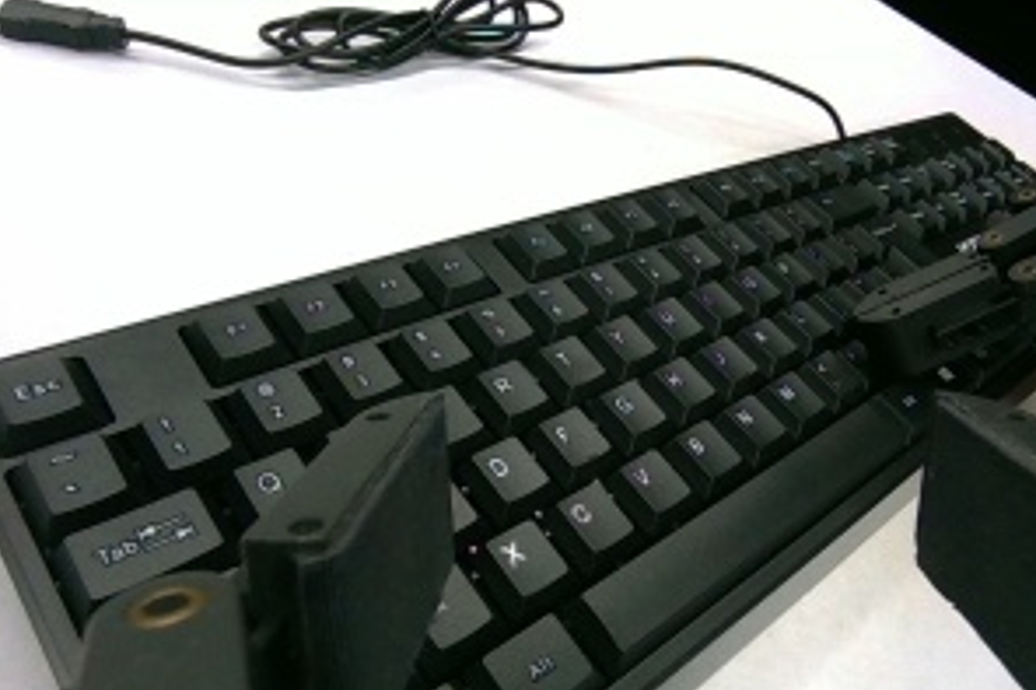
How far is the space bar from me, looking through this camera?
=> 0.160 meters.
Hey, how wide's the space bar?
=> 0.017 meters.
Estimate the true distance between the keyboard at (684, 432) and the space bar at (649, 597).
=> 0.046 meters.
